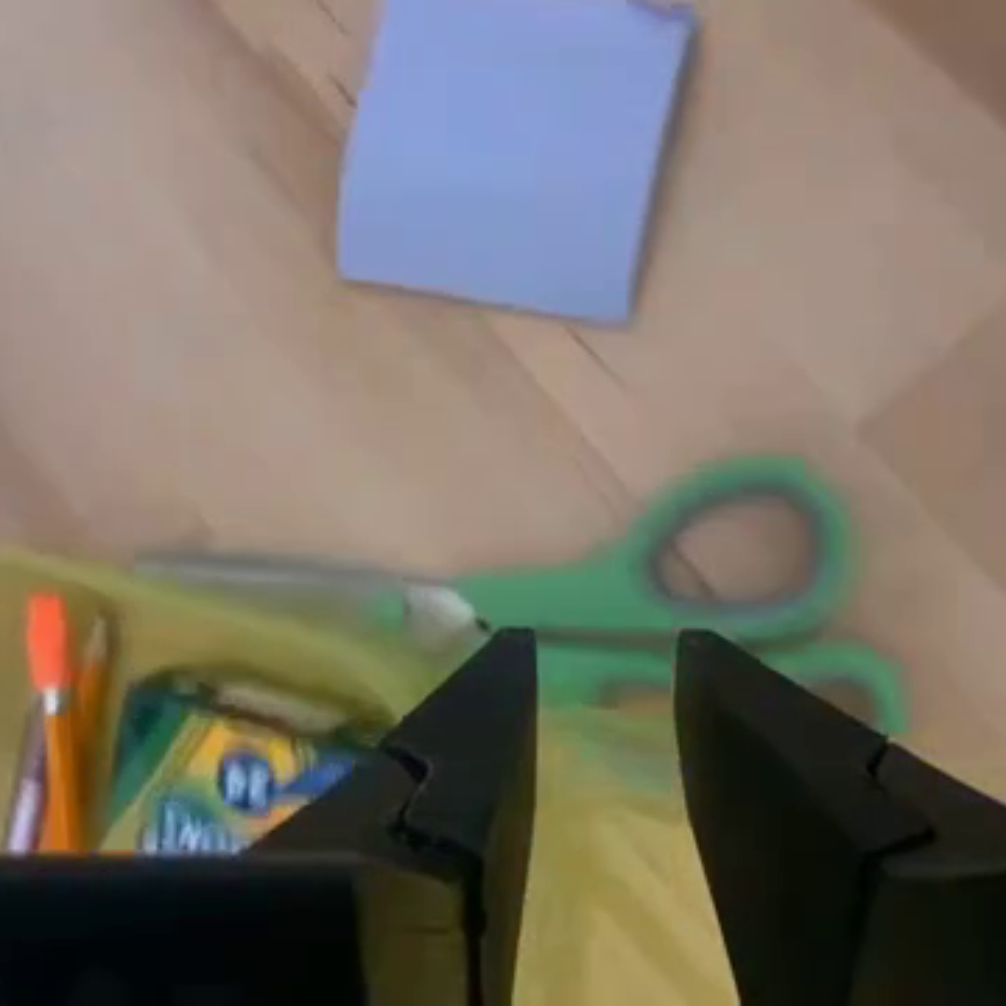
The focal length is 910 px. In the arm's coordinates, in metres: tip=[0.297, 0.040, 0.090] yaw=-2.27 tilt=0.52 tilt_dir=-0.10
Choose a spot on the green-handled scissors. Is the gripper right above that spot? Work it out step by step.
Green-handled scissors: at (691, 585)
Going straight down, the gripper lands at: (713, 621)
Gap right in the image ≈ -0.004 m
Gap up in the image ≈ 0.008 m
Image right, in the arm's axes = (cos(yaw), sin(yaw)) = (cos(-2.27), sin(-2.27)) = (-0.644, -0.765)
Image up, in the arm's axes = (-sin(yaw), cos(yaw)) = (0.765, -0.644)
Move = gap right * image right + gap up * image up = -0.004 * (-0.644, -0.765) + 0.008 * (0.765, -0.644) = (0.009, -0.002) m
Goal = tip + move = (0.297, 0.040) + (0.009, -0.002) = (0.306, 0.038) m
Distance to move = sqrt(0.009^2 + (-0.002)^2) = 0.009 m
Lined up (within 0.02 m)? 0.009 < 0.02, so yes
